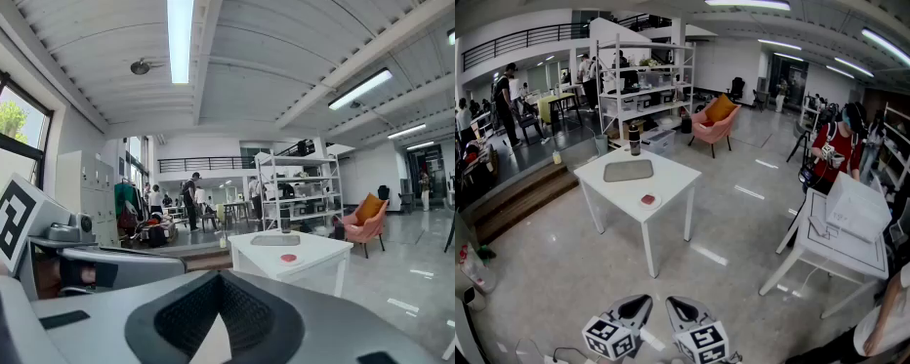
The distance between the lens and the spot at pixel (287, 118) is 9.9 ft.
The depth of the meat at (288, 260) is 2.1 ft.
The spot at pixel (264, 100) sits 8.7 ft from the camera.
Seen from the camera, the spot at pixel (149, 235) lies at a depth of 8.4 ft.
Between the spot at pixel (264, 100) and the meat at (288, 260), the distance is 9.3 ft.
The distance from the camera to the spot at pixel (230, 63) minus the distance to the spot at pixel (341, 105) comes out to -1.1 ft.
